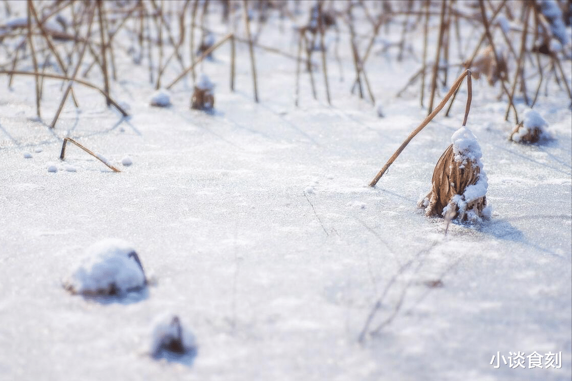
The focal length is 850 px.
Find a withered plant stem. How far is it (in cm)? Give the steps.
Position in the image: (75, 70)
Edge pixels: (52, 128), (92, 8)
Size in pixels = √((92 - 52)² + (128 - 8)²) = 126 px
Actual size ≈ 35.6 cm
Distance = focal length · actual size / size in pixels = 850 · 35.6 / 126 = 240.2 cm
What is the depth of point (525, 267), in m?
1.562
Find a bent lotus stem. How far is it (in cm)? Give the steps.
Position in the image: (429, 119)
Edge pixels: (369, 184), (470, 71)
Size in pixels = √((470 - 369)² + (184 - 71)²) = 152 px
Actual size ≈ 31.4 cm
Distance = focal length · actual size / size in pixels = 850 · 31.4 / 152 = 175.6 cm
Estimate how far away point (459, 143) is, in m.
1.713
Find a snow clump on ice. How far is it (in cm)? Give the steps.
Position in the image: (108, 270)
Edge pixels: (65, 282), (140, 261)
Size in pixels = √((140 - 65)² + (282 - 261)²) = 78 px
Actual size ≈ 13.6 cm
Distance = focal length · actual size / size in pixels = 850 · 13.6 / 78 = 148.2 cm
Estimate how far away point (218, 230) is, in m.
1.692
